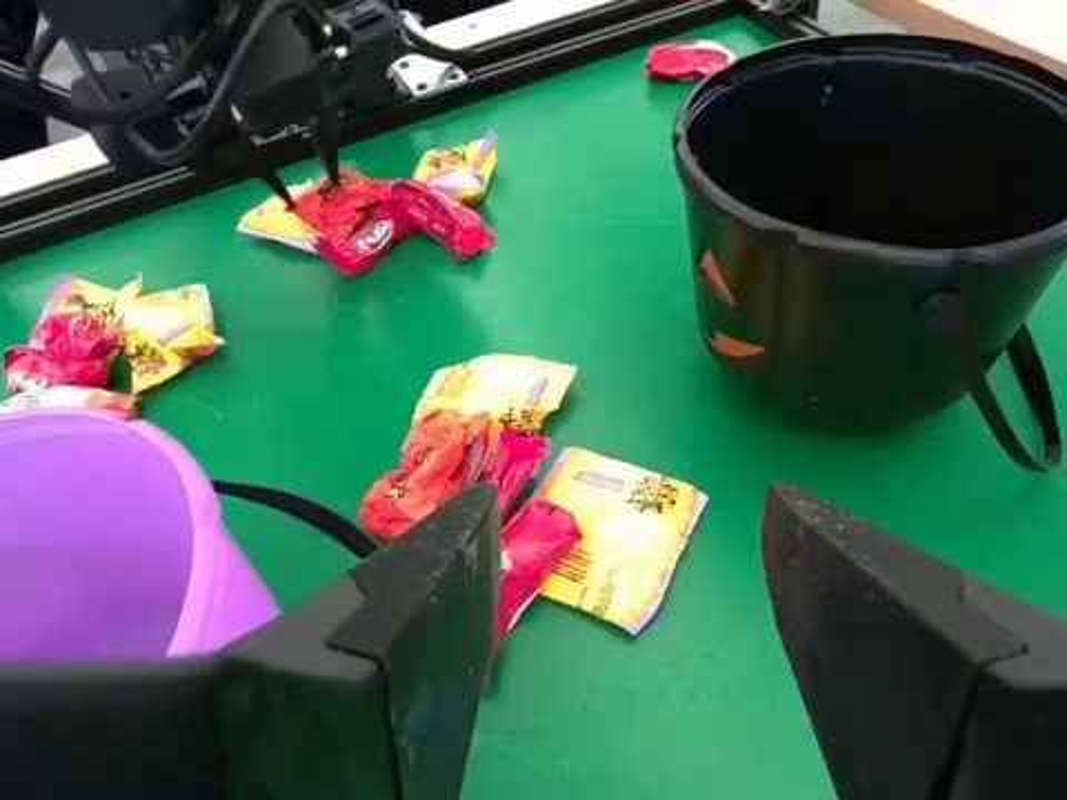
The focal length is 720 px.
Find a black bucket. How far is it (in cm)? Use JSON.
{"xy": [903, 167], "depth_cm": 38.5}
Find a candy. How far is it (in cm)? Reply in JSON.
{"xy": [636, 510], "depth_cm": 34.2}
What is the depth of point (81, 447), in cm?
25.8
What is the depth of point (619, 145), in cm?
56.6
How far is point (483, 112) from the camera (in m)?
0.63
